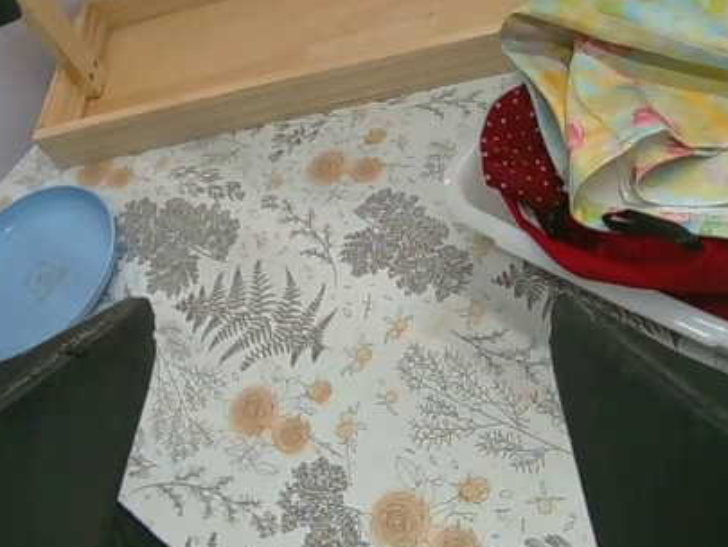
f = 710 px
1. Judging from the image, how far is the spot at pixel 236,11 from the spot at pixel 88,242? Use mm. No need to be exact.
approx. 331 mm
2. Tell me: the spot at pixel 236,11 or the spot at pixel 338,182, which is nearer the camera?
the spot at pixel 338,182
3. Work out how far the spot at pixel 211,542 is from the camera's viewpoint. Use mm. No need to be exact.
approx. 524 mm
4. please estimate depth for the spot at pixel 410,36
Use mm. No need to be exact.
approx. 712 mm
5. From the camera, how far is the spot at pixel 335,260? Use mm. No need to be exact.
approx. 612 mm
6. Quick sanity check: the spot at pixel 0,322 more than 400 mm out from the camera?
yes
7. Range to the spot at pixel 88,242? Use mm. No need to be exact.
approx. 701 mm
